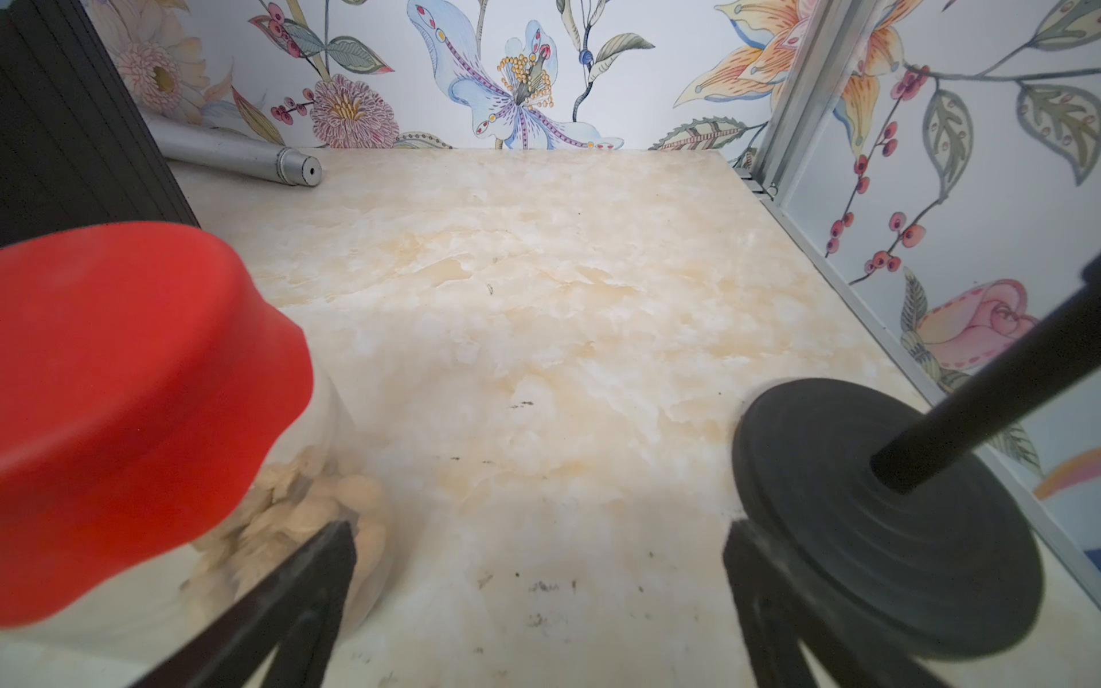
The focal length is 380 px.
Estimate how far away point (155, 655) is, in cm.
10.1
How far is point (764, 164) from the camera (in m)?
0.44
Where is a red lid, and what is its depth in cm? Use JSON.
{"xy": [158, 374], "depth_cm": 6.2}
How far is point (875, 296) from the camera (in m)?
0.33
